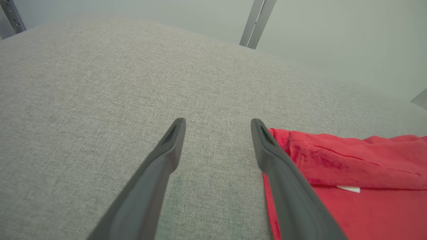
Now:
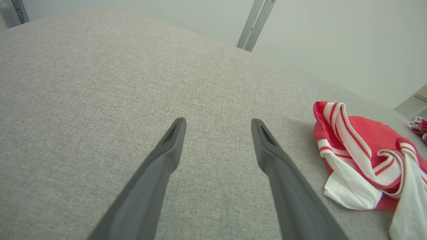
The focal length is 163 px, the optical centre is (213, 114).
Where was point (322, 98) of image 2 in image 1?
[339, 100]
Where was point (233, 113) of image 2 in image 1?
[239, 129]
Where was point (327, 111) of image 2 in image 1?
moved
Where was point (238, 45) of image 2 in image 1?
[241, 41]
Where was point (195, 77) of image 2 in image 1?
[194, 87]
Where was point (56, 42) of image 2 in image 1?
[37, 58]
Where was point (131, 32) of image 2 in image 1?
[122, 38]
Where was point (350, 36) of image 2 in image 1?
[362, 24]
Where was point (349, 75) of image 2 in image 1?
[363, 66]
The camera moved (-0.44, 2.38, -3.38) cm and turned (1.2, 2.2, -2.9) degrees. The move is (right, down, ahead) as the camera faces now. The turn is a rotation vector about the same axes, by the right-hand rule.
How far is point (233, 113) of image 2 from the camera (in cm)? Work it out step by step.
Match in image 1: (239, 129)
Lens distortion: small
Without the rotation = (239, 129) rotated by (-1.2, -2.2, 2.9) degrees = (232, 133)
Shift in y = 133 − 113 = 20 px
Pixels from centre = 133 − 114 = 19 px
Depth = (focal length × move down − pixels from centre × move ahead) / shift = (163 × 2.38 − 19 × (-3.38)) / 20 = (387.94 − (-64.22)) / 20 = 452.16 / 20 = 22.6 cm
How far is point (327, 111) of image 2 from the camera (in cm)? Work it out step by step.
Match in image 1: it moved, so can't triangulate
Estimated depth ≈ 20.8 cm
